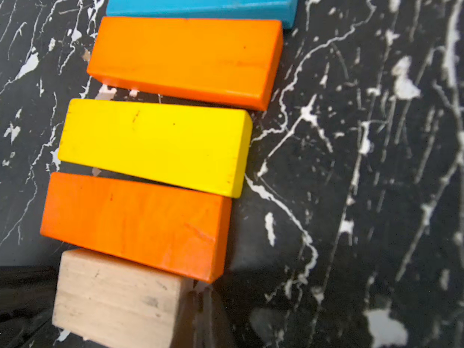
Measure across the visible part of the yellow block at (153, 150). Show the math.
Real size ~ 2.8 cm
Opposite edges: (148, 178), (163, 104)
Apparent size = sqrt((163 - 148)**2 + (178 - 104)**2) = 76 px
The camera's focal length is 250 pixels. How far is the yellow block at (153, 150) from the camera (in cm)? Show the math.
Distance from the camera = focal length * real size / apparent size = 250 * 2.8 / 76 = 9.2 cm
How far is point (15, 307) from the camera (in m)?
0.099
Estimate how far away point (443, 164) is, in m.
0.079
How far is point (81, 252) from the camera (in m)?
0.104
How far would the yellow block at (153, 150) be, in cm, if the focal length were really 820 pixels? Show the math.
Distance from the camera = focal length * real size / apparent size = 820 * 2.8 / 76 = 30.2 cm
